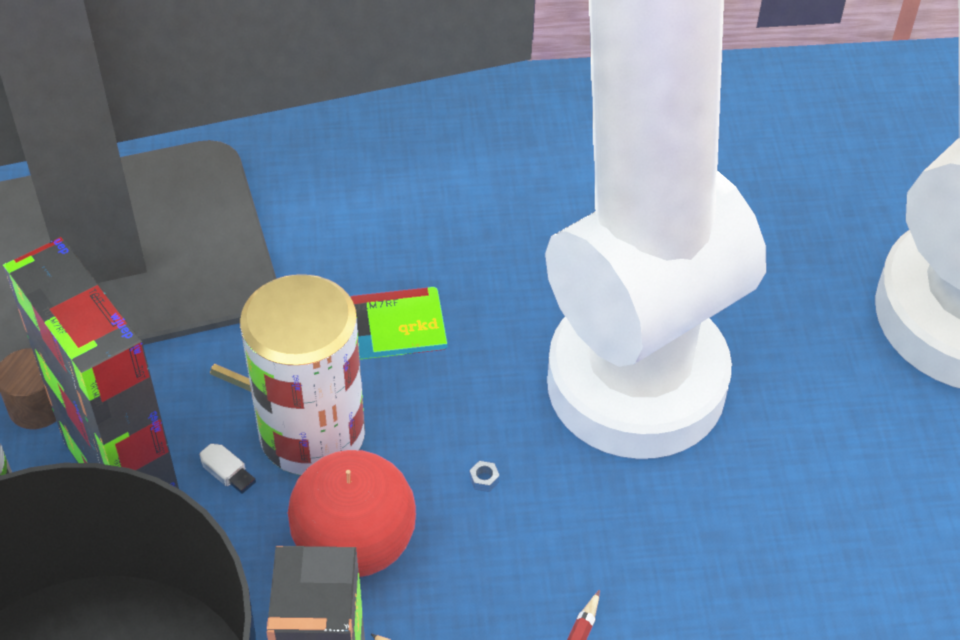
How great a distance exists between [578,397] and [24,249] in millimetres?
397

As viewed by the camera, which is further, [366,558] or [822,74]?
[822,74]

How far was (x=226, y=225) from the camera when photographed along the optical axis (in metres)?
1.087

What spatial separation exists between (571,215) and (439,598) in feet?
1.041

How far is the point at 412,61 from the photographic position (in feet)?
3.354

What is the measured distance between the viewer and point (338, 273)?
3.524 feet

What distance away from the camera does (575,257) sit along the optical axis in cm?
89.4

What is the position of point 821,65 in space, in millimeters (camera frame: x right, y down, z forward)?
(264, -197, 1212)

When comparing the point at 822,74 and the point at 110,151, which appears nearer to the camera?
the point at 110,151

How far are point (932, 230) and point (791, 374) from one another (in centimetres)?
13.4

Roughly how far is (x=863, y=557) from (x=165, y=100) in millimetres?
513

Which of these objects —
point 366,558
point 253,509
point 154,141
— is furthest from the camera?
point 154,141

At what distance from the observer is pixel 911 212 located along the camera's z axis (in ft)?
3.155

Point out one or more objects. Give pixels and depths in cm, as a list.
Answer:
- cylinder (25,391): 96.3 cm
- can (303,370): 88.2 cm

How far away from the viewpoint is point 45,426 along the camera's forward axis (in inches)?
38.96

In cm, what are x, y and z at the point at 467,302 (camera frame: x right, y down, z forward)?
(-0.8, -1.2, 106.0)

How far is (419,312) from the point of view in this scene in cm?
105.2

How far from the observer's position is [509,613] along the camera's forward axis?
0.914 m
